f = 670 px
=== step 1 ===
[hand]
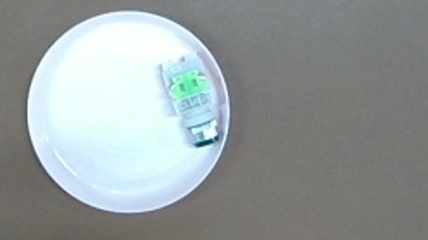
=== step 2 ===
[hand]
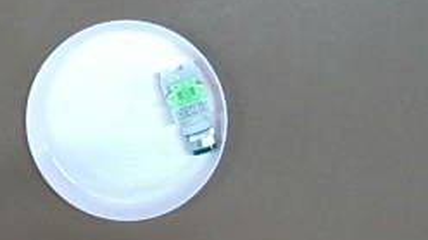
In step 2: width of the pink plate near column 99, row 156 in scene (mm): 184
